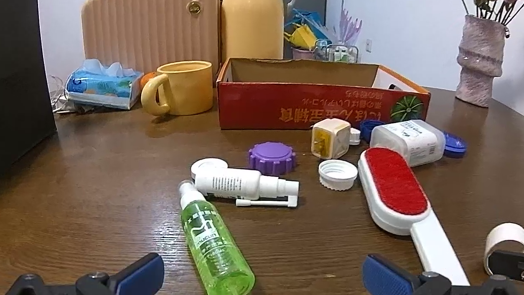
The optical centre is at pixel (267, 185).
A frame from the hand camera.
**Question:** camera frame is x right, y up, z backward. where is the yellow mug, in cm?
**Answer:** (-13.4, 14.6, -47.4)

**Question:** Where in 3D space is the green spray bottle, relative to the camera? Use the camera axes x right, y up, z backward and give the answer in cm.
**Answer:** (-2.3, -5.9, -18.3)

